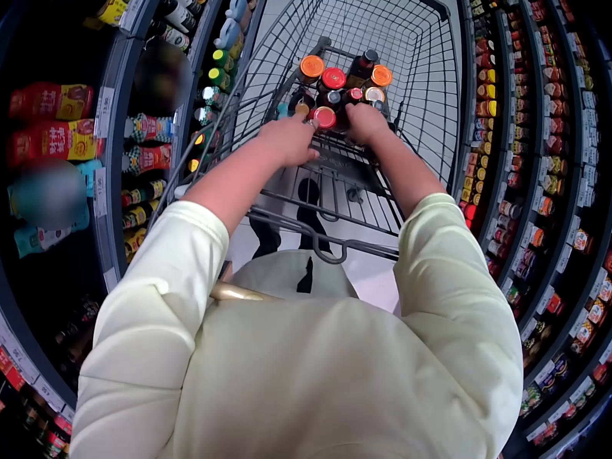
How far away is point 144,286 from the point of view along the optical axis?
0.141 metres

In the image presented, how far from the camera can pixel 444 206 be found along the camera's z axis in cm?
26.6

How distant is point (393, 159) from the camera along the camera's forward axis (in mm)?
355

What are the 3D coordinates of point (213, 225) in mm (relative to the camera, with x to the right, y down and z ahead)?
(-84, -3, 201)

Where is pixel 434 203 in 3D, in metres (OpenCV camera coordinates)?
(0.172, -0.034, 0.277)

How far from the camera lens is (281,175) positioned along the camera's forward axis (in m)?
1.168

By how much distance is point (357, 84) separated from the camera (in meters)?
0.566

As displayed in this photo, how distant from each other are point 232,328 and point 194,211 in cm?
11.4

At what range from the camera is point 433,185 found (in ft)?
0.996

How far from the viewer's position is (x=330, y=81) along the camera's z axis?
53.7cm

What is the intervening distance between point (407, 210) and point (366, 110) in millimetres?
236

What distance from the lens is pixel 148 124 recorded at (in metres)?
0.454

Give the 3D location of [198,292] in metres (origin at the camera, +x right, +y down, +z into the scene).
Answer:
(-0.094, 0.056, 0.186)

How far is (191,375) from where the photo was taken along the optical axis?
144 millimetres
